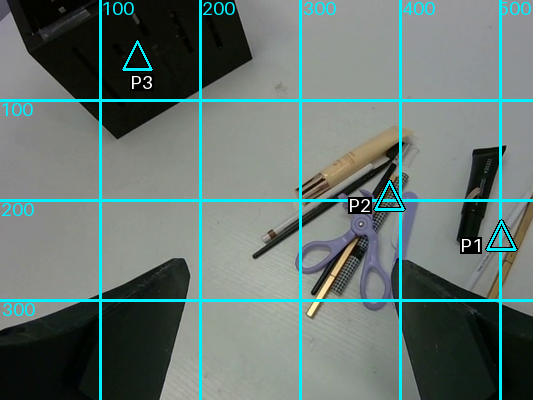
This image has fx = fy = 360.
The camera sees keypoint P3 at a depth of 348 mm.
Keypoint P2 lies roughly 205 mm from the fingertips.
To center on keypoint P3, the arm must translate left.
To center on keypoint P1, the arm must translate right.
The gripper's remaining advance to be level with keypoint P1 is 105 mm.
